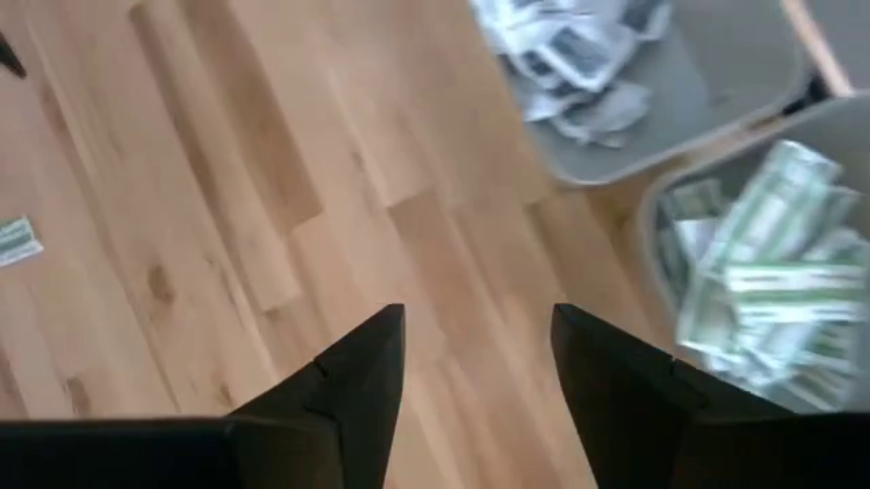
Input: How far must the fingertips go to be at the grey tray @ (829, 127)? Report lengths in centimeters. A rough figure will do. Reply in plain English.
Output: The separation between the fingertips and the grey tray @ (829, 127) measures 25 centimeters.
